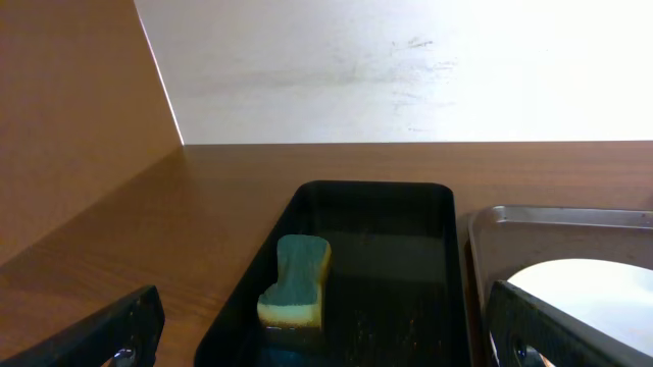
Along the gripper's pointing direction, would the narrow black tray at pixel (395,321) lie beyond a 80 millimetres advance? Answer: yes
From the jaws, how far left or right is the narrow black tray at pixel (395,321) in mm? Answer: right 59 millimetres
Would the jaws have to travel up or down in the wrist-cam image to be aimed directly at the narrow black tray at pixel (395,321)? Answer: down
